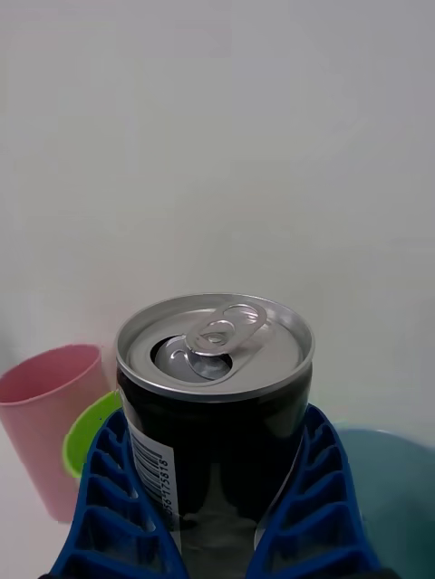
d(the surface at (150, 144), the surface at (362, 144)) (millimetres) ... 228
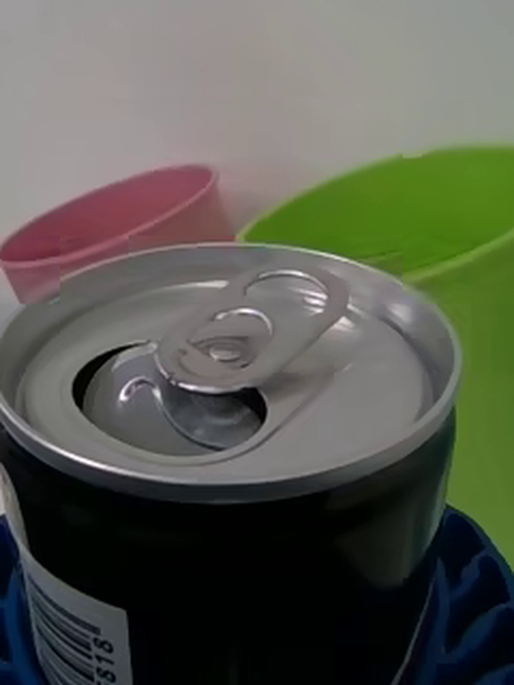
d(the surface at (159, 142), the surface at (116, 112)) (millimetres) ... 51
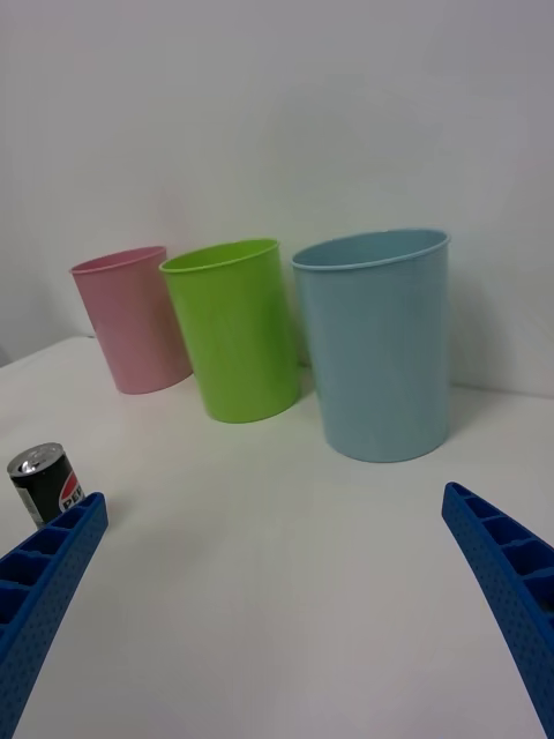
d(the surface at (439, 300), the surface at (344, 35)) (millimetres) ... 339
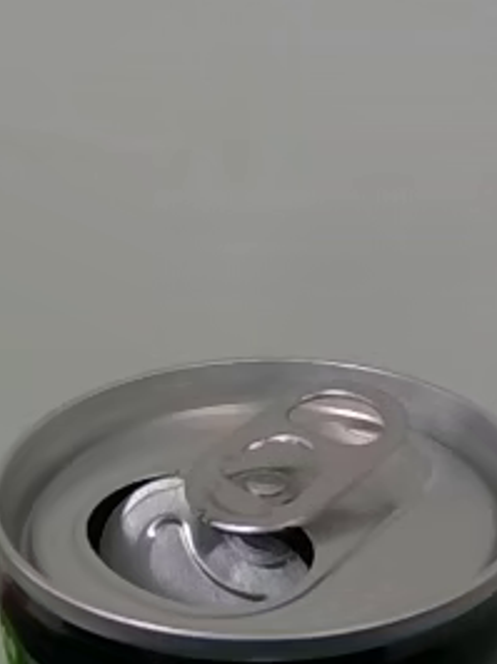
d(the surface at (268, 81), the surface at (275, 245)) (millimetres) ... 40
